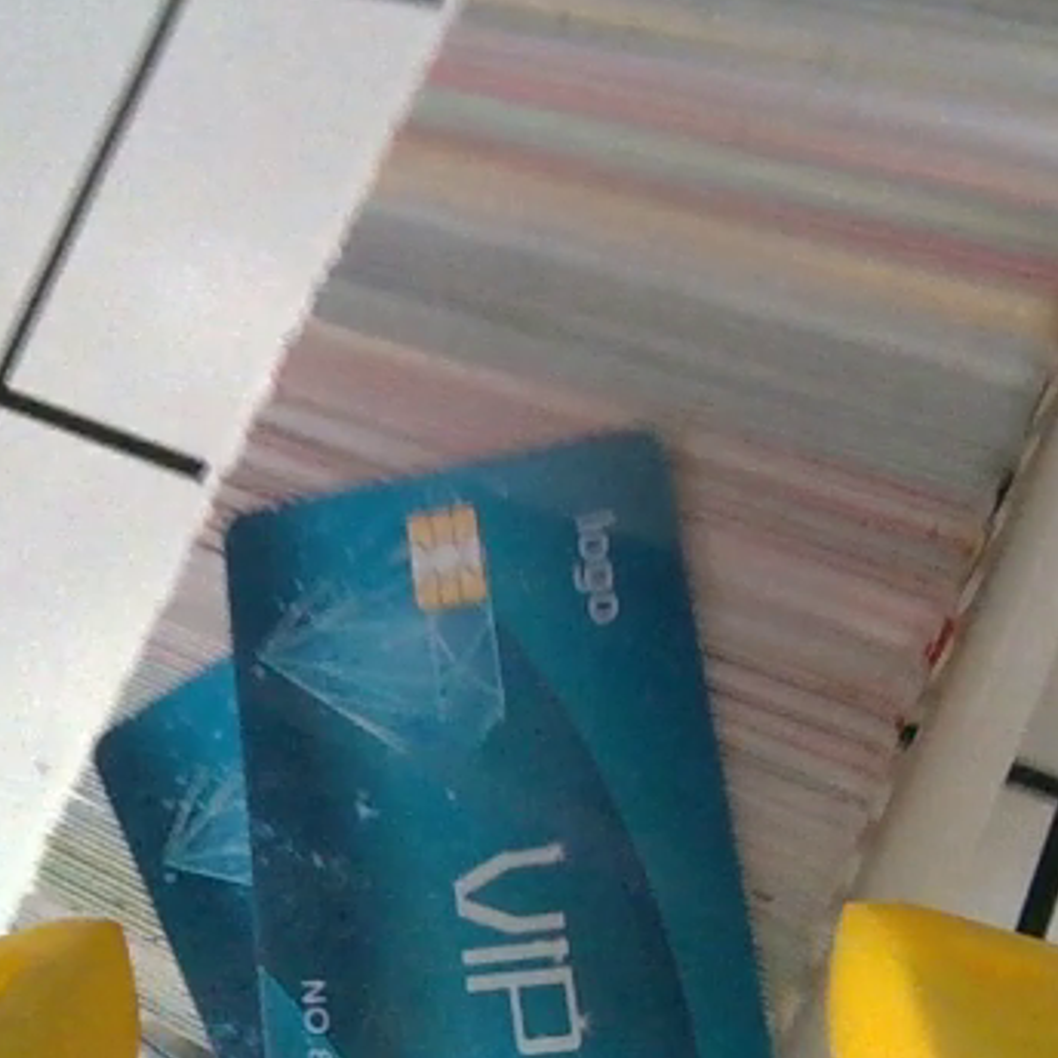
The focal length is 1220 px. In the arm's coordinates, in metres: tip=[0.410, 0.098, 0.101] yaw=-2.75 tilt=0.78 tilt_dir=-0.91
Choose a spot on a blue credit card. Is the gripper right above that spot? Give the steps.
Blue credit card: pixel (521, 1041)
Spot straight below the gripper: (559, 950)
Gap right in the image ≈ -0.005 m
Gap up in the image ≈ -0.009 m
Image right, in the arm's axes = (cos(yaw), sin(yaw)) = (cos(-2.75), sin(-2.75)) = (-0.924, -0.382)
Image up, in the arm's axes = (-sin(yaw), cos(yaw)) = (0.382, -0.924)
Move = gap right × image right + gap up × image up = -0.005 × (-0.924, -0.382) + (-0.009) × (0.382, -0.924) = (0.001, 0.010) m
New position = tip + move = (0.410, 0.098) + (0.001, 0.010) = (0.411, 0.108) m
Distance to move = √(0.001² + 0.010²) = 0.010 m
Lined up (within 0.02 m)? 0.010 < 0.02, so yes
